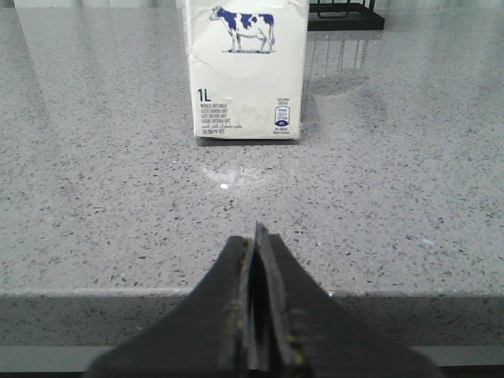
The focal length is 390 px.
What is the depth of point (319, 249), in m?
0.19
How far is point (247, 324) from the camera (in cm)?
7.9
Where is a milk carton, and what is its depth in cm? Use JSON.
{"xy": [246, 72], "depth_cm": 24.7}
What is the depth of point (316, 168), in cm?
25.0
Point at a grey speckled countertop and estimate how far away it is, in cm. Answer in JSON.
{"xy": [101, 196], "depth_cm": 22.5}
